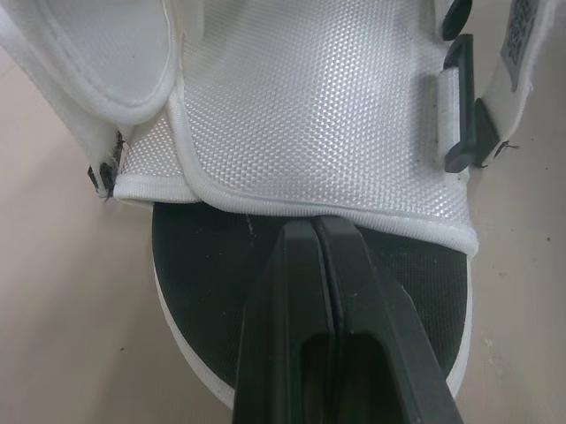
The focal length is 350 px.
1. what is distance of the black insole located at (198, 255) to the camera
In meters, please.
It's roughly 0.104 m from the lens.
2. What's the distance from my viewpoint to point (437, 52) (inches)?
Around 4.4 in.
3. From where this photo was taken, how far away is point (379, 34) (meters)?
Depth: 0.107 m.
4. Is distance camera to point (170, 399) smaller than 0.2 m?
yes
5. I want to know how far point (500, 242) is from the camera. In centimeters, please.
Its depth is about 9.6 cm.
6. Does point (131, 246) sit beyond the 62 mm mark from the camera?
yes
